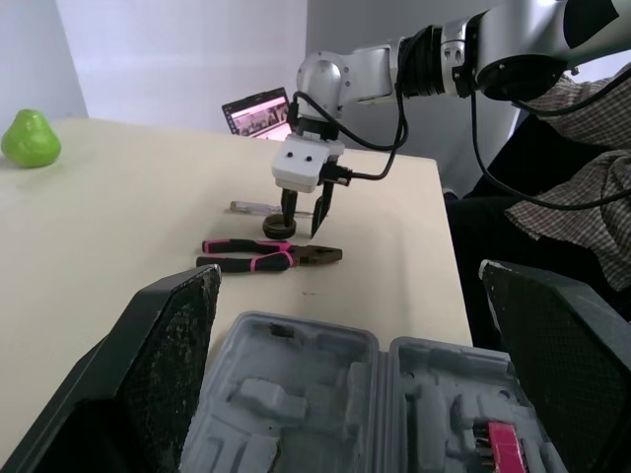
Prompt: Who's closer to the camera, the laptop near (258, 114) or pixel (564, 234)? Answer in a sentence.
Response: The nearer one is pixel (564, 234).

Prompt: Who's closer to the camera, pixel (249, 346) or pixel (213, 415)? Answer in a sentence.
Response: The nearer one is pixel (213, 415).

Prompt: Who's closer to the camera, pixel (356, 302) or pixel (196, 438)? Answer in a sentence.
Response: The nearer one is pixel (196, 438).

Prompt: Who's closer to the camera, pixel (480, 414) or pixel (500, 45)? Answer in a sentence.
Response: The nearer one is pixel (480, 414).

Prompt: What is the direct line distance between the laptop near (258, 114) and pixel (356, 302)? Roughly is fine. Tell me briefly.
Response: Estimated: 0.75 metres.

